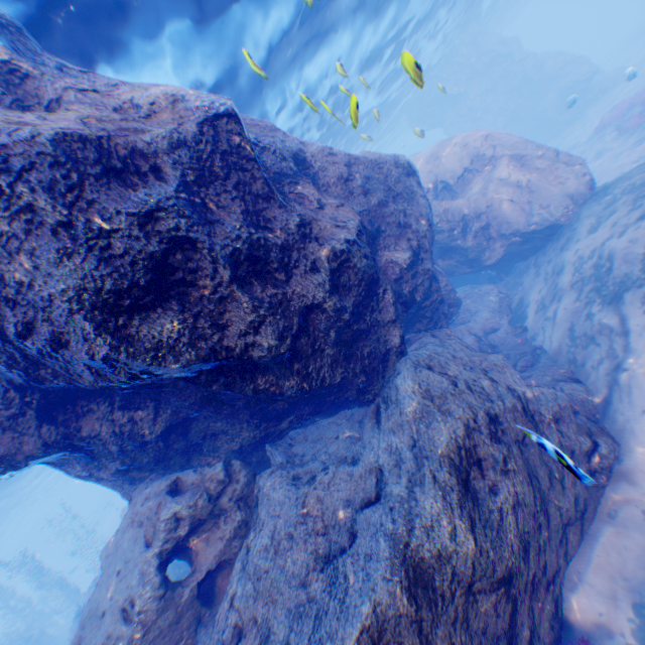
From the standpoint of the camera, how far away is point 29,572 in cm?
2198

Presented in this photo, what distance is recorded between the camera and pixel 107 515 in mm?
49375

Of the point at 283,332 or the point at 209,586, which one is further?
the point at 209,586

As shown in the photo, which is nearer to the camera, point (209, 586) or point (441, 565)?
point (441, 565)

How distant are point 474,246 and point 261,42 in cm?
981

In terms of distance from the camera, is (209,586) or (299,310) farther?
(209,586)

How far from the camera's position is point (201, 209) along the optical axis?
13.3 feet

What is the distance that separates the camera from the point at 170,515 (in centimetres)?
505

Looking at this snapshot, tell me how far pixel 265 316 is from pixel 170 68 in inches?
349

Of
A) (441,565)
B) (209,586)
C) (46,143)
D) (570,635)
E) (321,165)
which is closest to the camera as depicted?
(46,143)

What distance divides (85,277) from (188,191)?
1621 millimetres

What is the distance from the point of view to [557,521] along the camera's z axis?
4.79 m

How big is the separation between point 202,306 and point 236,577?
406cm

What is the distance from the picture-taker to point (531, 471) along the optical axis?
4762 mm

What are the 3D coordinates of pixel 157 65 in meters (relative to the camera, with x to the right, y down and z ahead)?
(-4.26, -6.65, 8.33)

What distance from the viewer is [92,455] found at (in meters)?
5.23

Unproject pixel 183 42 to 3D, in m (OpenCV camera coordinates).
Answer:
(-3.62, -7.31, 8.43)

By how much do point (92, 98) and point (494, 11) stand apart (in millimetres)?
47969

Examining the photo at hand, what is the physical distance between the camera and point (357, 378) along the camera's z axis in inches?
216

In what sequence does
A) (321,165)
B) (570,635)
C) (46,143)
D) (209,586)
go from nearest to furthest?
(46,143) → (570,635) → (209,586) → (321,165)

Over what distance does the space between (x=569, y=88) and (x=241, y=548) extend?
36910mm

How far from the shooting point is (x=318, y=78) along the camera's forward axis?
15.6 meters

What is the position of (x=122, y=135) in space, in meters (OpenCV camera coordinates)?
(-2.41, -2.26, 3.89)
